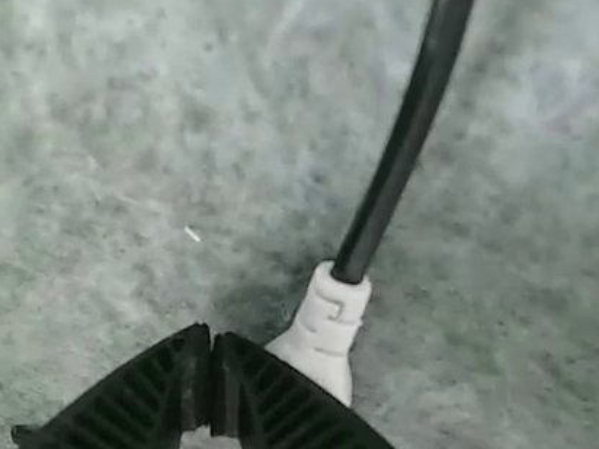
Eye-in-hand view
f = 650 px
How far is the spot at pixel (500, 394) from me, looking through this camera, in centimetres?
Approximately 12 centimetres.
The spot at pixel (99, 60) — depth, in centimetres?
Roughly 10 centimetres.
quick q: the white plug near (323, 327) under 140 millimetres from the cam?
Yes.
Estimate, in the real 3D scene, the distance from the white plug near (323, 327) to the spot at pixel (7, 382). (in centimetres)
Around 8 centimetres.
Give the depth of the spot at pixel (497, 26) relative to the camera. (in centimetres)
Roughly 9 centimetres.
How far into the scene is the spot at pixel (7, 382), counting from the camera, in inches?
Somewhere near 6 inches.
